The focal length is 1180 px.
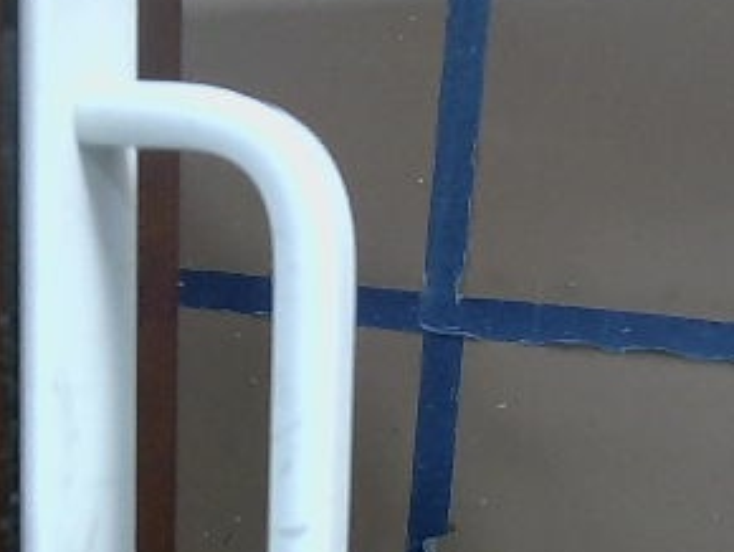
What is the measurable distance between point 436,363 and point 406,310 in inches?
0.57

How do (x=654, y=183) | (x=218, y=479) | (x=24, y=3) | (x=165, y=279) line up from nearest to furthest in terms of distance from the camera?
(x=24, y=3) < (x=165, y=279) < (x=654, y=183) < (x=218, y=479)

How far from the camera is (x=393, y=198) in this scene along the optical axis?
278mm

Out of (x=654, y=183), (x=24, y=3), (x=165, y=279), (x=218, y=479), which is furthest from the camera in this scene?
(x=218, y=479)

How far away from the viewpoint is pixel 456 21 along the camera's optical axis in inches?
10.72

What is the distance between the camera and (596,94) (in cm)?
26.5

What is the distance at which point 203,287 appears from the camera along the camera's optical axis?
291 millimetres

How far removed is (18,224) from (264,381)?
0.564 feet

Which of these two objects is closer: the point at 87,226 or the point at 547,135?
the point at 87,226

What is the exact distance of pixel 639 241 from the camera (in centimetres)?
26.3

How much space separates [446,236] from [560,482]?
0.205 ft

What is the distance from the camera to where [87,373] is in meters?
0.127

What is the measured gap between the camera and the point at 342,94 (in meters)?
0.280

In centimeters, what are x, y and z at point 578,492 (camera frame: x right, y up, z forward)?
(4.9, -5.0, 26.9)

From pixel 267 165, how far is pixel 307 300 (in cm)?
1.5

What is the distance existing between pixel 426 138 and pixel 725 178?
0.220 feet

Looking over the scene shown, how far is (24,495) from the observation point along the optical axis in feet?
0.395

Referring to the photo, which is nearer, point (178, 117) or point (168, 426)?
point (178, 117)

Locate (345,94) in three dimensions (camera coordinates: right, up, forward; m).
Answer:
(-0.005, 0.042, 0.280)

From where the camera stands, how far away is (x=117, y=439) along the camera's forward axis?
0.440 ft

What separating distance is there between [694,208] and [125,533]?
164 millimetres

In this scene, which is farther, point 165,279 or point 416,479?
point 416,479

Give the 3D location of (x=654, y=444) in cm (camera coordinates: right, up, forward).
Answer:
(6.5, -3.8, 26.4)
